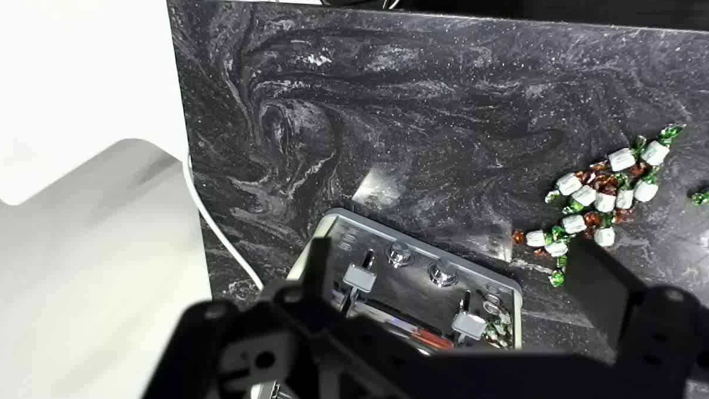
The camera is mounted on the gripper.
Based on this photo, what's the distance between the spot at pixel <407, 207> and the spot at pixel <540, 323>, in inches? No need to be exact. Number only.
9

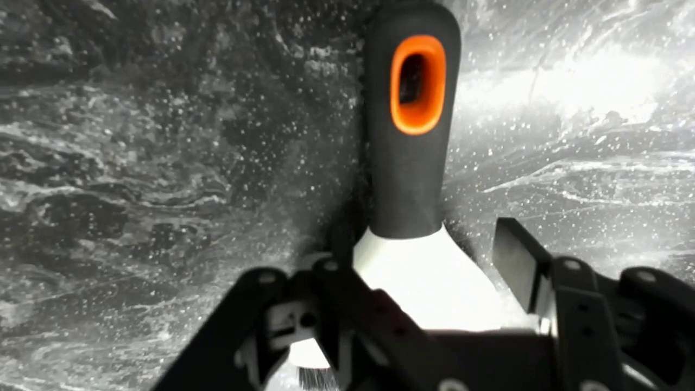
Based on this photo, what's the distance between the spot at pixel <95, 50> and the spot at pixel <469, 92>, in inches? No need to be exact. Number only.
6

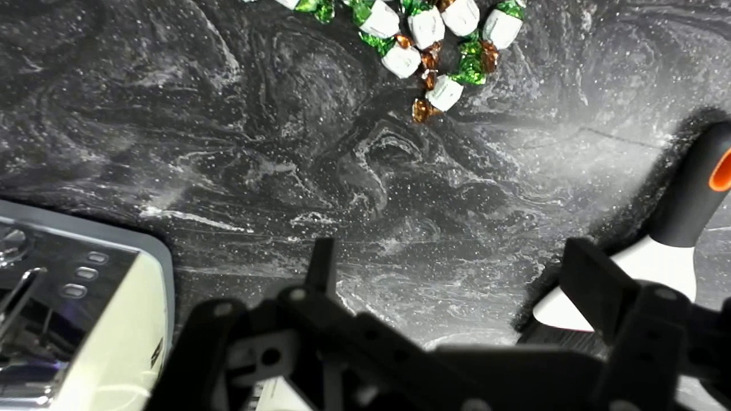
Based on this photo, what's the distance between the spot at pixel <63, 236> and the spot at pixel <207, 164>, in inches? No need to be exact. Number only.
5

